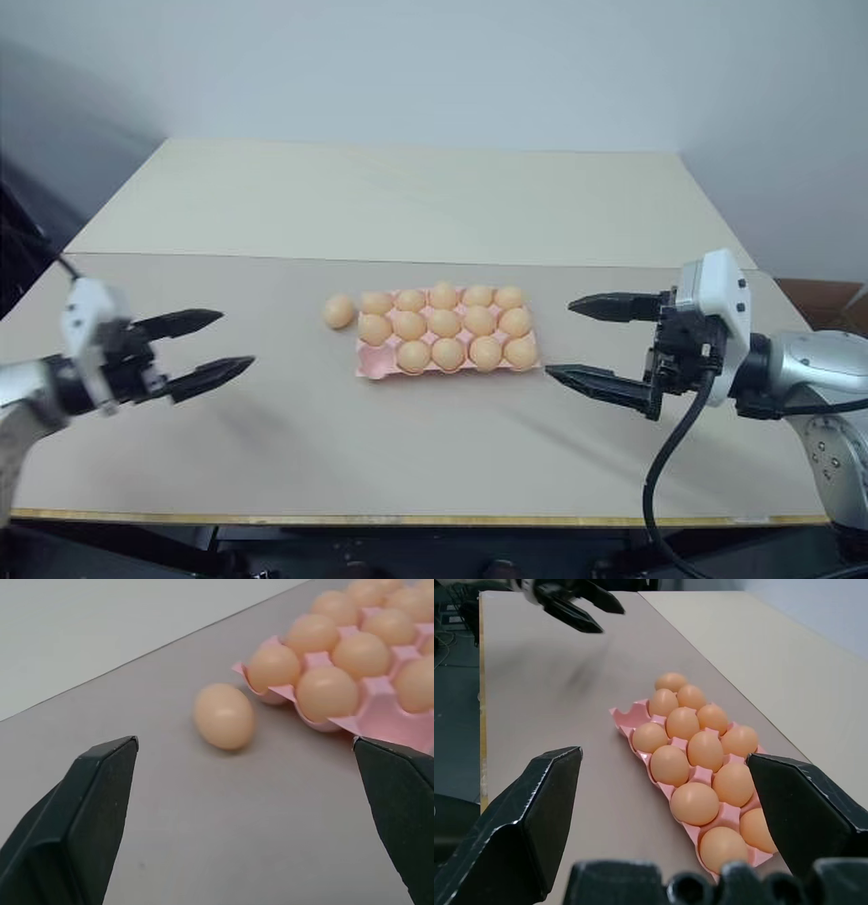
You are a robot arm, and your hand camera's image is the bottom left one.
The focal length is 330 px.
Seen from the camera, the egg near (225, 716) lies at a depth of 201 mm.
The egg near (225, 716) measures 39 mm across.
